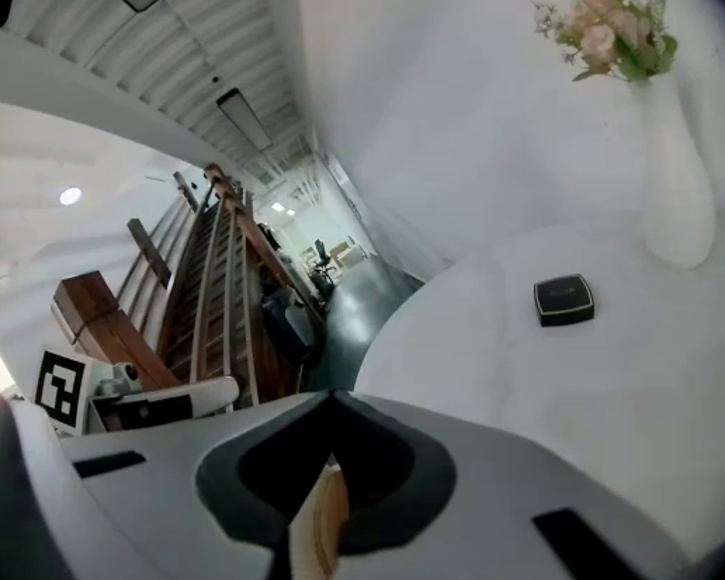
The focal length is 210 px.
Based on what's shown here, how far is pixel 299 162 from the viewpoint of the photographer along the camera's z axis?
134.92 inches

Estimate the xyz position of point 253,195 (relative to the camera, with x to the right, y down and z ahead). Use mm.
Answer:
(-2017, -1791, 3471)

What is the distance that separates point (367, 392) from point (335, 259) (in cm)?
402.4

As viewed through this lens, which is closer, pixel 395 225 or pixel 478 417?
pixel 478 417

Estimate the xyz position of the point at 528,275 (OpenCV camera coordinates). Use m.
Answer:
(0.255, -0.020, 0.288)

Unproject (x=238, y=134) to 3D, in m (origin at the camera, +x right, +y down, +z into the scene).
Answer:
(-1.425, -1.874, 1.911)

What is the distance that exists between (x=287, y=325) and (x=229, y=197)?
1.553 meters

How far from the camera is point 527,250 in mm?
336

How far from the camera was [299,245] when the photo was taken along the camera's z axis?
4111 mm

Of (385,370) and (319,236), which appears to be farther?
(319,236)

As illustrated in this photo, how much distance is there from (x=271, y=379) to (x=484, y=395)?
1384 mm

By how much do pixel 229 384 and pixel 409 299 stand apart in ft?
1.174

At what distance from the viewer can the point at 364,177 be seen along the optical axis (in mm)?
1748

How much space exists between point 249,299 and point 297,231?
2854 mm

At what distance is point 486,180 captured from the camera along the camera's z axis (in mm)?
614

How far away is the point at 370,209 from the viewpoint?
2291 mm

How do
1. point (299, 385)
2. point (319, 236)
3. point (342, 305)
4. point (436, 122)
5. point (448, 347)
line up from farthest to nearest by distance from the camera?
point (319, 236), point (342, 305), point (299, 385), point (436, 122), point (448, 347)

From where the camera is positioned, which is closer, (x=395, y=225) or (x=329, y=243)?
(x=395, y=225)

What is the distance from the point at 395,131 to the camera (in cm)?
87.8

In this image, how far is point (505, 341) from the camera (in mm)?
228

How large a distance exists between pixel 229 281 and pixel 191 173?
475.6 cm

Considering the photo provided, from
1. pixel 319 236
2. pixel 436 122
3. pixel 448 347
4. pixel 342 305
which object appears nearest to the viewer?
pixel 448 347

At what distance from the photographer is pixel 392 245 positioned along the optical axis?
2.320 metres
